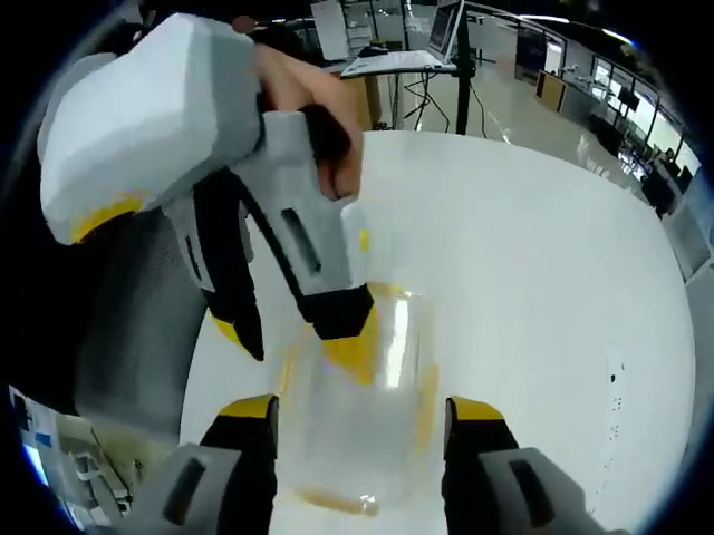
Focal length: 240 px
The real-world distance between the spot at (x=302, y=291) and the spot at (x=394, y=422) is approximately 0.18 m.
distance from the container at pixel (x=357, y=412) to the spot at (x=503, y=203) is roughly 0.35 m
A string stretched from the spot at (x=422, y=346) to the spot at (x=382, y=400) would measure 0.07 m.
In this photo, of the container at pixel (x=357, y=412) and the spot at (x=503, y=203), the one closer to the camera is the container at pixel (x=357, y=412).
The real-world distance between the spot at (x=509, y=408) and the spot at (x=512, y=154) is approximately 0.48 m.
The distance between the lens and the spot at (x=302, y=291) is 0.09 m.
The spot at (x=512, y=154) sits 0.36 m from the camera.
When the spot at (x=422, y=346) and the spot at (x=394, y=422) are compared by camera distance, the farther is the spot at (x=422, y=346).
